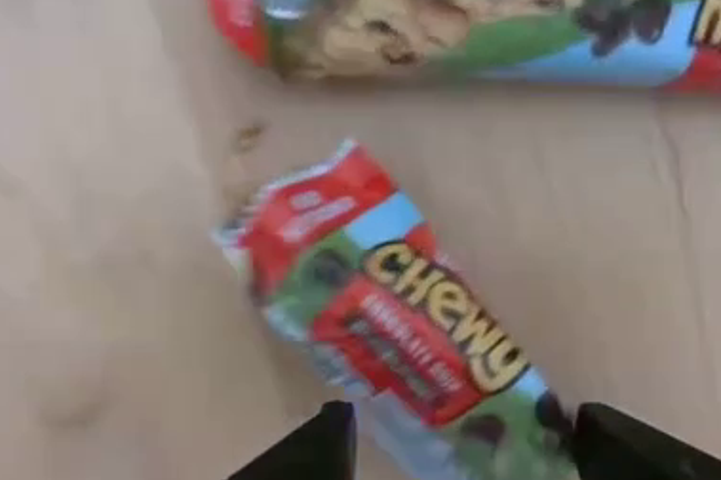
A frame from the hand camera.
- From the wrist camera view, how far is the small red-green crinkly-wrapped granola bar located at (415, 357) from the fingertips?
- 0.015 meters in a straight line.
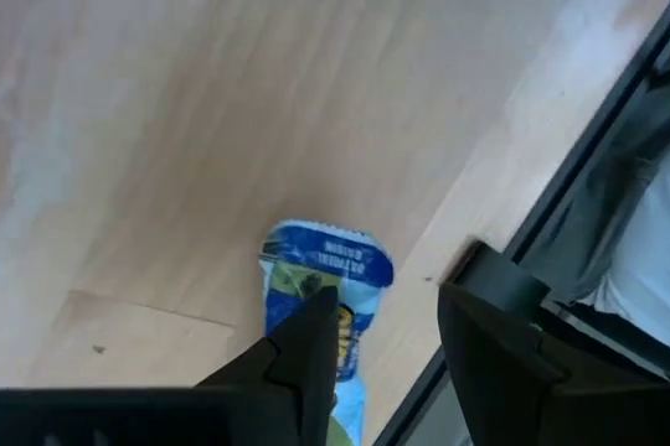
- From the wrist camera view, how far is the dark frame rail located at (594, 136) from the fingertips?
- 0.108 meters in a straight line.
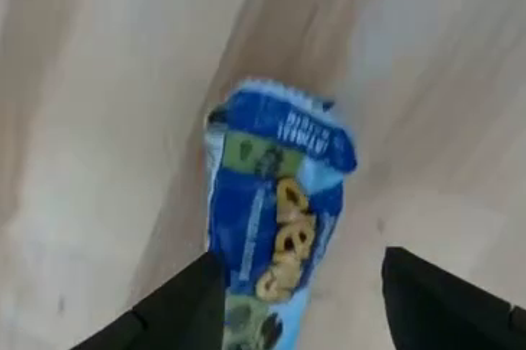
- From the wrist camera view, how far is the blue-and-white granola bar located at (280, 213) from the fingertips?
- 0.014 meters in a straight line.
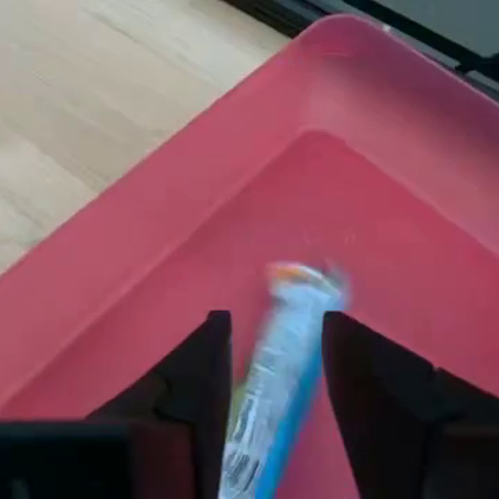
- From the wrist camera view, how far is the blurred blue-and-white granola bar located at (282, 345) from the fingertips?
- 0.073 meters in a straight line.
